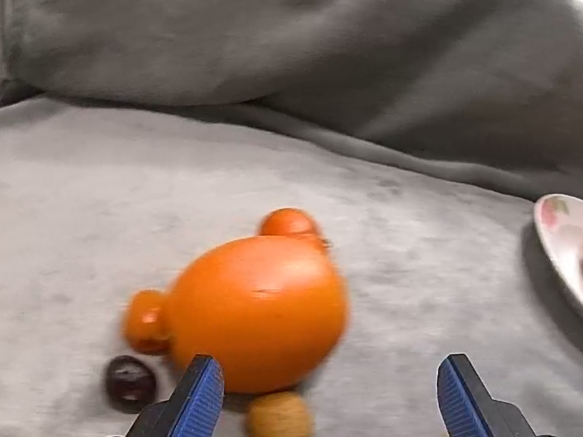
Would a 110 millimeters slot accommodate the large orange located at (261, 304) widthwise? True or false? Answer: true
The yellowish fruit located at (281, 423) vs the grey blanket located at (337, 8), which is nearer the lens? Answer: the yellowish fruit
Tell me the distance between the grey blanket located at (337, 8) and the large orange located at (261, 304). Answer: 214 millimeters
